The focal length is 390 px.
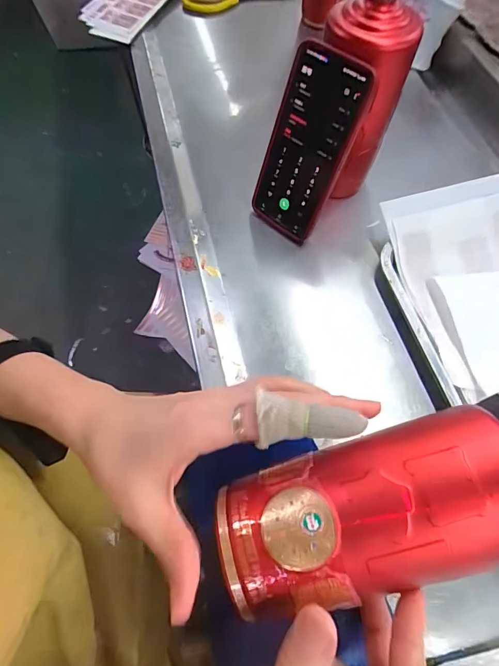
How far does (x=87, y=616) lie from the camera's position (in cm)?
24.0

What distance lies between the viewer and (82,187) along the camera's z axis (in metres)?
1.670

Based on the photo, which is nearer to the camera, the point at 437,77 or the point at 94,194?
the point at 437,77

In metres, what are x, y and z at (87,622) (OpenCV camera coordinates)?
(-0.100, 0.178, 0.239)

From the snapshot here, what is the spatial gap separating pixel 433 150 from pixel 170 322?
468 millimetres

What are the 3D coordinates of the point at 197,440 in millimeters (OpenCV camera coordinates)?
(-29, 59, 213)

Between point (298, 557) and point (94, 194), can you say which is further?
point (94, 194)

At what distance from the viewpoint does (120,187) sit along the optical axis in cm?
157.0

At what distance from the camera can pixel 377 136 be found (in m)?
0.406

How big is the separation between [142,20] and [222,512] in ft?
2.440

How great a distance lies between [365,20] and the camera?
1.124ft

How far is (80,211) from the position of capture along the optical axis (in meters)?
1.732

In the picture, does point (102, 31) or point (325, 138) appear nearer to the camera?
point (325, 138)

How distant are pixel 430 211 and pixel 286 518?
354 millimetres

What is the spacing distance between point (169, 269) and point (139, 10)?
0.431m

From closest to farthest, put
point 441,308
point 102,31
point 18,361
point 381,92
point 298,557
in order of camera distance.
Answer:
point 298,557
point 18,361
point 381,92
point 441,308
point 102,31

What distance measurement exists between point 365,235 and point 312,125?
0.139 m

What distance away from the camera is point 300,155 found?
0.385 meters

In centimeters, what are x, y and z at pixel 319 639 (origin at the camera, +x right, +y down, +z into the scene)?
(3.1, 13.4, 17.1)

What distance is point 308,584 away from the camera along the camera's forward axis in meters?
0.196

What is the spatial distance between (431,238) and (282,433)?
0.312 metres

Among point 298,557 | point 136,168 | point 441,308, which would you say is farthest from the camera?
point 136,168

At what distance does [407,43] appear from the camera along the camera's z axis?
1.098ft
